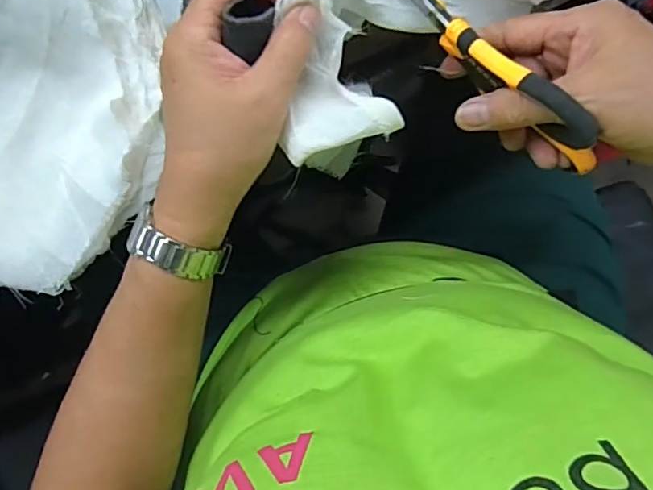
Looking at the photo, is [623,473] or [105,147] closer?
[623,473]

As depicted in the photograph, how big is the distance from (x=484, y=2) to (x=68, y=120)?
26.0 cm

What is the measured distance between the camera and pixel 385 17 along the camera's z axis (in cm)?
30.0

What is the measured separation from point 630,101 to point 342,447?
20.2 centimetres

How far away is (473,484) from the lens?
8.72 inches

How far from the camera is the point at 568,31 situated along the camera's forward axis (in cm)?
28.3

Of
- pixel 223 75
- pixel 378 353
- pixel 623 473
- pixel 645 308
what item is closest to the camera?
pixel 623 473

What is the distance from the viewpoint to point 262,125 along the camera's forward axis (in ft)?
0.826

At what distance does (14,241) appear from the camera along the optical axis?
310mm

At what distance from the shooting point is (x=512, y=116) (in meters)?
0.288

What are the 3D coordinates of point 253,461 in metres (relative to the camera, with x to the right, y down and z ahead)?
(-0.034, 0.095, 0.244)

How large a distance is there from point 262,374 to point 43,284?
0.143 m

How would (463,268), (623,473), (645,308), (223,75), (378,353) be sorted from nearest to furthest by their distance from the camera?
(623,473) < (223,75) < (378,353) < (463,268) < (645,308)

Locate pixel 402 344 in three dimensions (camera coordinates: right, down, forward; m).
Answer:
(0.037, 0.051, 0.292)

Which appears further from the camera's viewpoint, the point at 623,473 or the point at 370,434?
the point at 370,434

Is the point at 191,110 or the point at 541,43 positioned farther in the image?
the point at 541,43

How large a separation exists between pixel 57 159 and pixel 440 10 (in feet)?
0.793

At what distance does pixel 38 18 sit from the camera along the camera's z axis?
0.287 meters

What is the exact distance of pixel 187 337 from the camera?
29.4 centimetres

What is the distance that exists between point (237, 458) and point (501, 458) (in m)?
0.112

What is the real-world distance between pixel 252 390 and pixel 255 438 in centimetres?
6.1

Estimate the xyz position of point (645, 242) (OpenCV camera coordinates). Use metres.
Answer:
(0.314, -0.006, 0.593)

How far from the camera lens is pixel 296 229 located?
1.046 meters
